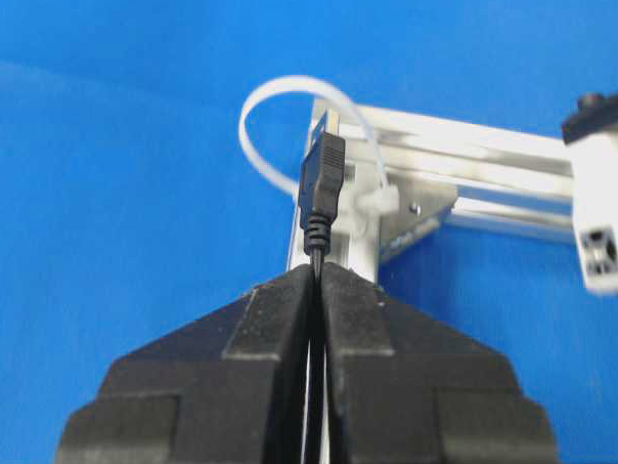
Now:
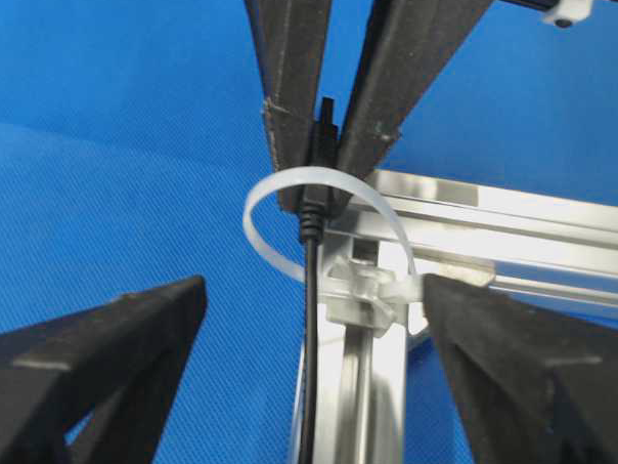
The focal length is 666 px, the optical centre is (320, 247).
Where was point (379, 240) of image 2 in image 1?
[357, 162]
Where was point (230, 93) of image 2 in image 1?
[227, 43]
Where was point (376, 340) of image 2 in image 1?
[351, 247]
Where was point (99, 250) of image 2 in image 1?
[109, 174]
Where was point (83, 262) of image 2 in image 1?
[95, 184]
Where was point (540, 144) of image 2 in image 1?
[506, 95]
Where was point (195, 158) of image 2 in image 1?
[195, 98]
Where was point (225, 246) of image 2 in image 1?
[221, 174]
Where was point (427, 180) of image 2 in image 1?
[400, 115]
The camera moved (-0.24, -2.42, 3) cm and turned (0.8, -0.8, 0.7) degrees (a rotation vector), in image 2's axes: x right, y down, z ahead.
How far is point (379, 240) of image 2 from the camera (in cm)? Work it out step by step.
In image 1: (357, 162)
Lens distortion: small
With the camera's turn undone = (357, 162) rotated by (-0.8, 0.8, -0.7) degrees = (365, 171)
Disparity in y = 171 - 240 = -69 px
Pixels from centre = 171 - 247 = -76 px
Depth = (focal length * move down - pixels from centre * move ahead) / disparity = (666 * (-2.42) - (-76) * 3) / (-69) = (-1611.72 - (-228)) / (-69) = -1383.72 / (-69) = 20.1 cm
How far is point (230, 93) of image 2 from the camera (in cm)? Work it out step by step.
In image 1: (227, 43)
Lens distortion: small
With the camera's turn undone = (227, 43) rotated by (-0.8, 0.8, -0.7) degrees = (234, 55)
Disparity in y = 55 - 93 = -38 px
Pixels from centre = 55 - 247 = -192 px
Depth = (focal length * move down - pixels from centre * move ahead) / disparity = (666 * (-2.42) - (-192) * 3) / (-38) = (-1611.72 - (-576)) / (-38) = -1035.72 / (-38) = 27.3 cm
